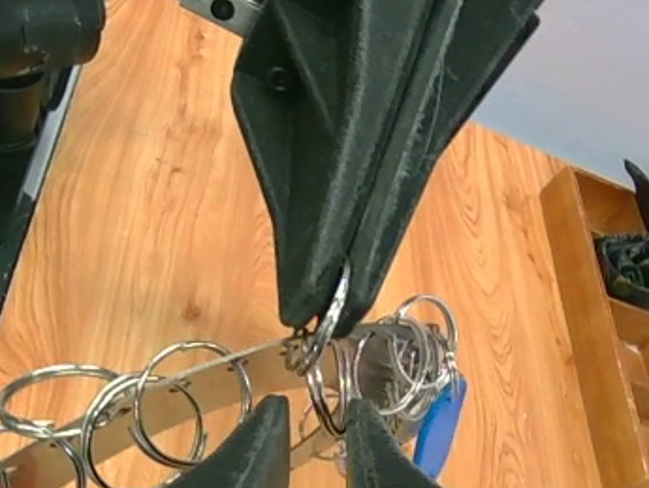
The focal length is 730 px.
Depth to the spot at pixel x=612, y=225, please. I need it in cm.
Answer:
79.5 cm.
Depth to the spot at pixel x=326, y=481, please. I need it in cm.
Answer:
46.7 cm.
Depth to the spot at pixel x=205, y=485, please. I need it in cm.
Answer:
9.4 cm.
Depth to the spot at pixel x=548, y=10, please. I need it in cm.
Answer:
78.7 cm.
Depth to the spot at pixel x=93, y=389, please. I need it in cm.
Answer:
44.0 cm.
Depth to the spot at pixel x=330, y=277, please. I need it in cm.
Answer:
13.5 cm.
